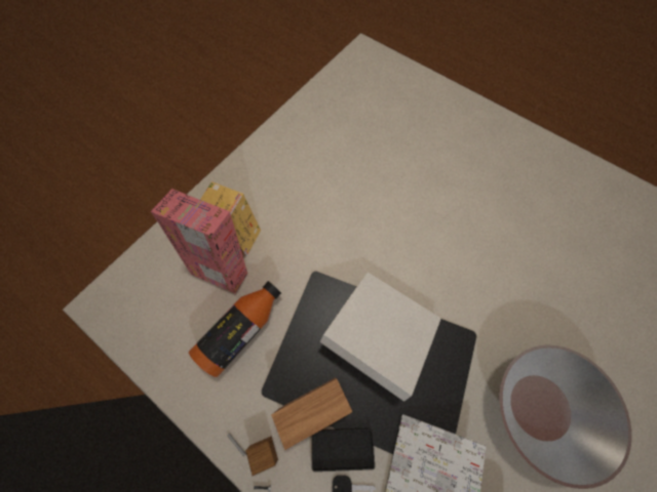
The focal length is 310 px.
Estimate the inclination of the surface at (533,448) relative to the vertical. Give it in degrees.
37°

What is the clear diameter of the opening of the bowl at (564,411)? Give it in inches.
6.3in

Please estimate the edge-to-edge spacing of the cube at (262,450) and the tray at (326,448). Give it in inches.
1.8in

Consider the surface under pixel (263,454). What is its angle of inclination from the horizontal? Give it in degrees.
0°

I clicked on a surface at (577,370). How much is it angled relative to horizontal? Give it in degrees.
54°

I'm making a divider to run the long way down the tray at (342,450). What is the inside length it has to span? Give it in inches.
3.3in

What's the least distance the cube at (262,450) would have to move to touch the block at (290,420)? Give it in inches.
0.9in

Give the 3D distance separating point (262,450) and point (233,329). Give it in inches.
6.4in

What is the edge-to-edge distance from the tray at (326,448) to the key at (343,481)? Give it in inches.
0.3in

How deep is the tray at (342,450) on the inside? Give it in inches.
0.4in

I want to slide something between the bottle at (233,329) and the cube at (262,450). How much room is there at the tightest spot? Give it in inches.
4.0in

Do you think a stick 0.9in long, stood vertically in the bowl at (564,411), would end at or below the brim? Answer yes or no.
yes

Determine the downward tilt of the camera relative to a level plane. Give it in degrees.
69°

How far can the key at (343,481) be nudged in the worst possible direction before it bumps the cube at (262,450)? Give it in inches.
3.1in

